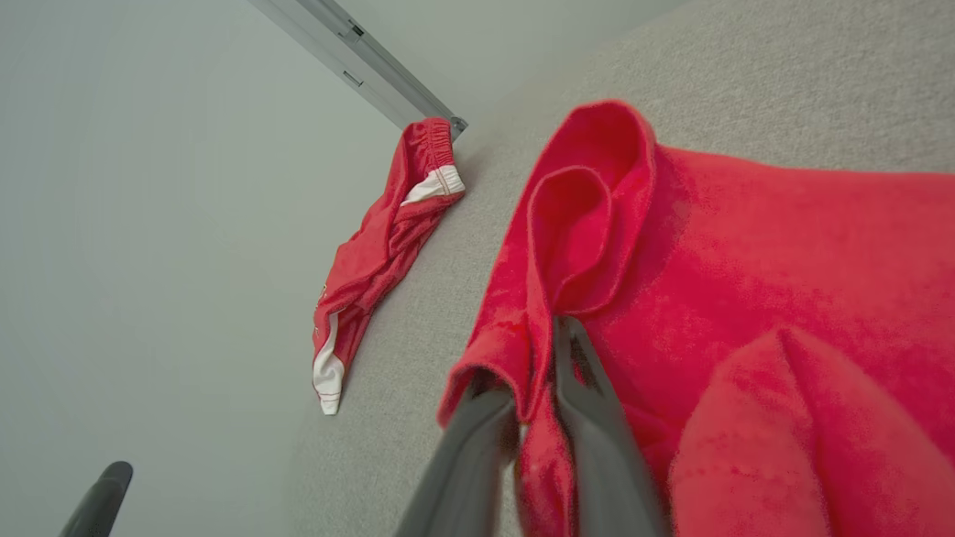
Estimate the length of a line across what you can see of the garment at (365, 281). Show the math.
True size ≈ 23.8 cm
Endpoints: (312, 378), (449, 133)
Size in the image = √((449 - 312)² + (378 - 133)²) = 281 px
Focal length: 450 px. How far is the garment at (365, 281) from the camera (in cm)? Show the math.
Distance from the camera = focal length × true size / size in the image = 450 × 23.8 / 281 = 38.1 cm
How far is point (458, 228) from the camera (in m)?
0.375
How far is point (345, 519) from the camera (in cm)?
30.2
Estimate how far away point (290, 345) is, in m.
0.803
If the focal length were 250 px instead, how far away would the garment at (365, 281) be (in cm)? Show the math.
Distance from the camera = focal length × true size / size in the image = 250 × 23.8 / 281 = 21.2 cm
